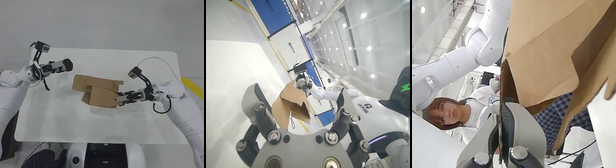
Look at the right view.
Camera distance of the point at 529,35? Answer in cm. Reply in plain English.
About 11.9 centimeters.
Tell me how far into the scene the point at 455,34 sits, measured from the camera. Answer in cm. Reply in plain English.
The point at 455,34 sits about 630.1 centimeters away.
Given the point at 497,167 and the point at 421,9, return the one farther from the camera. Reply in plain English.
I'd go with the point at 421,9.
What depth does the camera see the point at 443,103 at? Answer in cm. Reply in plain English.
Close to 82.3 centimeters.
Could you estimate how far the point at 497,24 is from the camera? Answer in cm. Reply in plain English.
It's roughly 47.2 centimeters from the lens.
